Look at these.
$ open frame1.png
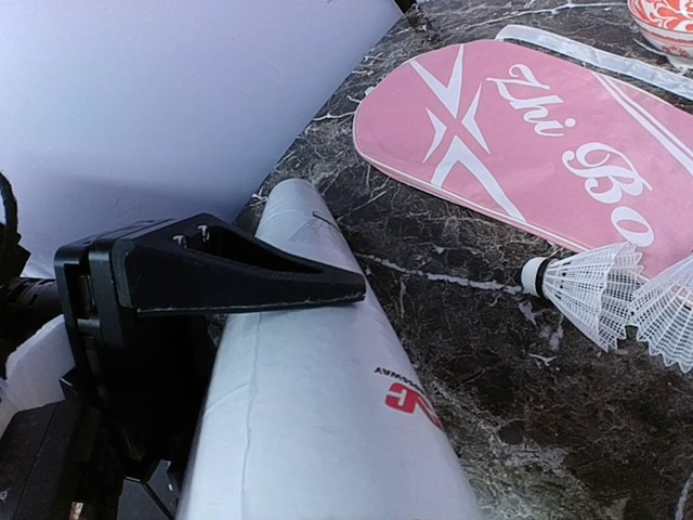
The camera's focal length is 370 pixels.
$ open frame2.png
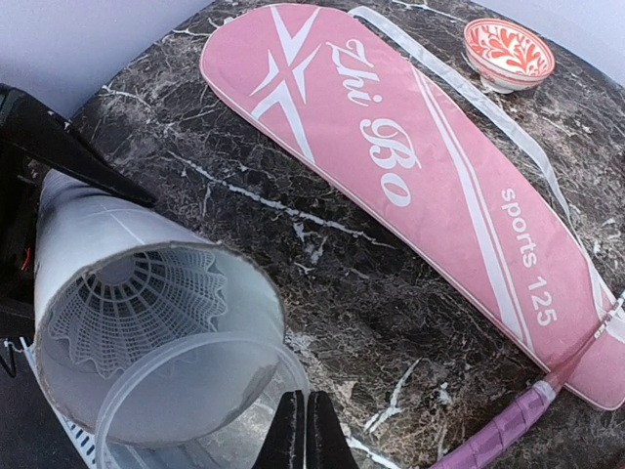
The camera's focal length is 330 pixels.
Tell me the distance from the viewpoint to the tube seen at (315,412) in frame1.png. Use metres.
0.072
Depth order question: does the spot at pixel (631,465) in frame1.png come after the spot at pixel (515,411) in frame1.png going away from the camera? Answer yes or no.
no
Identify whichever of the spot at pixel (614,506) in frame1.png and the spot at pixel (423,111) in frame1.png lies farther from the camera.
spot at pixel (423,111) in frame1.png
